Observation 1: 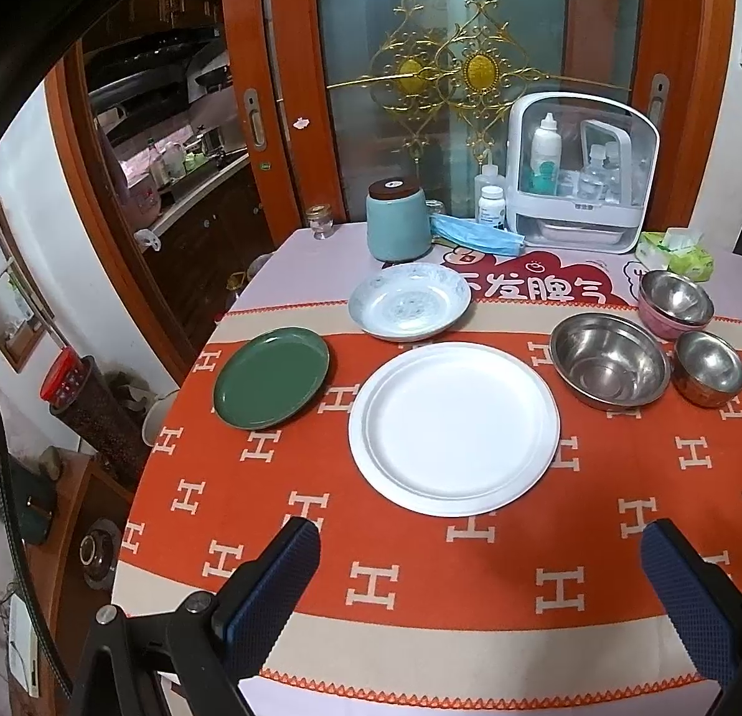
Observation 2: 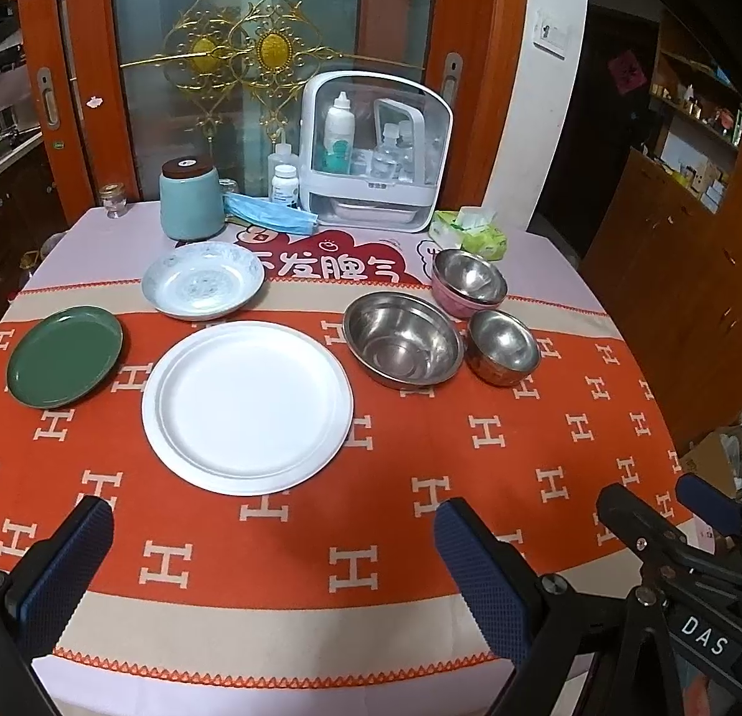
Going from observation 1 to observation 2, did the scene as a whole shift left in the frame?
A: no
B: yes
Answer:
B
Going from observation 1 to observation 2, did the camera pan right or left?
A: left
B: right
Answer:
B
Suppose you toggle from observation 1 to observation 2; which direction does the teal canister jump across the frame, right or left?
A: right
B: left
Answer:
B
